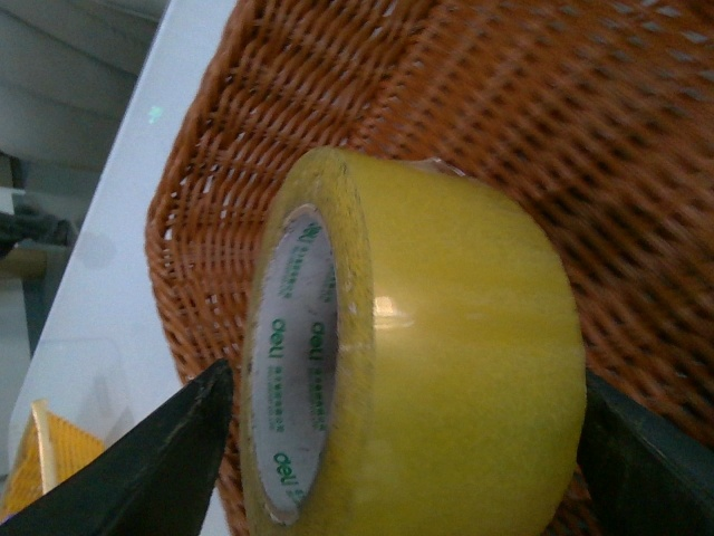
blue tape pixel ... not in the image
